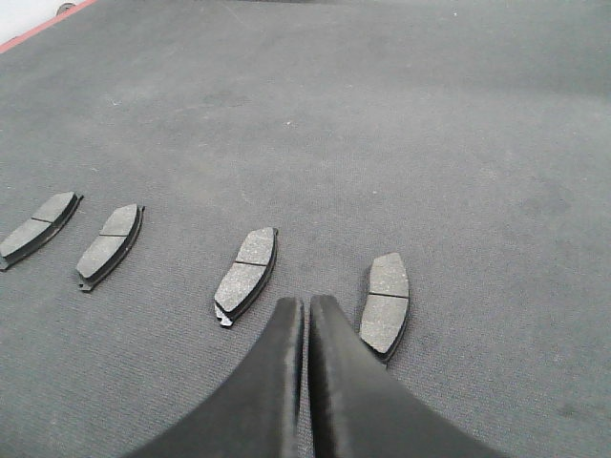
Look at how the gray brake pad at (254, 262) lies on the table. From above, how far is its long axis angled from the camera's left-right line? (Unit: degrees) ~72 deg
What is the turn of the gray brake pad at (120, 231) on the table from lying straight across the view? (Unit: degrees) ~77 deg
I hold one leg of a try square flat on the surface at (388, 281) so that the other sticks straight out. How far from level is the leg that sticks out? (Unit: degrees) ~88 deg
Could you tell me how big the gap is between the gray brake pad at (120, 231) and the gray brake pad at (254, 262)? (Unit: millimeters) ~116 mm
